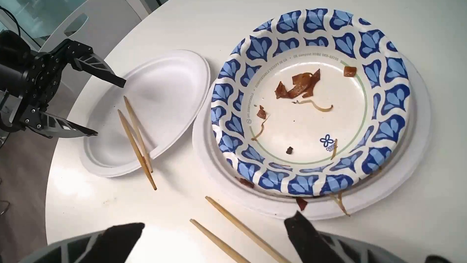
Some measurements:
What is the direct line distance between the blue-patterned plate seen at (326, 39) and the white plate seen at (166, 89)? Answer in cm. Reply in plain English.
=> The blue-patterned plate seen at (326, 39) and the white plate seen at (166, 89) sit about 26.2 centimetres from each other.
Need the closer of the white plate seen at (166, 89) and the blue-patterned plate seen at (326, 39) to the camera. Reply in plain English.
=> Looking at the white plate seen at (166, 89) and the blue-patterned plate seen at (326, 39), what sits nearer the lens is the blue-patterned plate.
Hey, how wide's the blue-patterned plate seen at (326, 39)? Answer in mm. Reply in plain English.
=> The width of the blue-patterned plate seen at (326, 39) is 175 millimetres.
